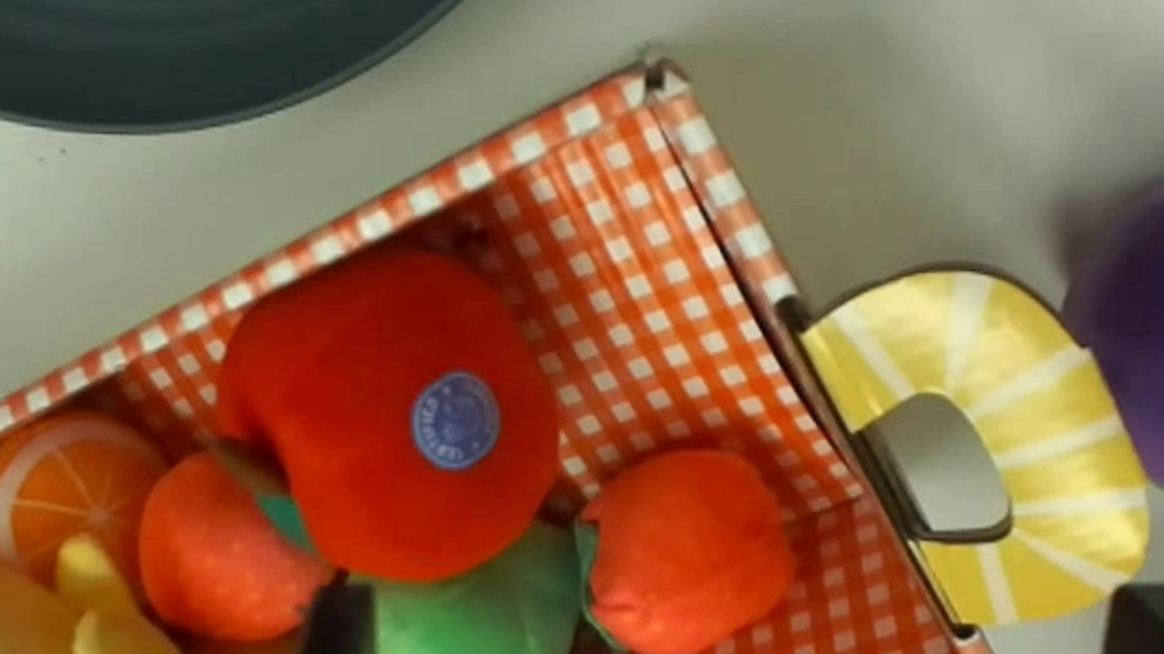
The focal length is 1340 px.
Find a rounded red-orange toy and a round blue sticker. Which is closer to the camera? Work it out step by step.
Rounded red-orange toy: pixel (691, 561), depth ≈ 32.7 cm
Round blue sticker: pixel (455, 414), depth ≈ 29.2 cm
Comparison: 29.2 < 32.7
Answer: round blue sticker
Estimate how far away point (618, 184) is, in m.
0.320
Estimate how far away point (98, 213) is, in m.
0.361
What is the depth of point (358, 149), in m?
0.338
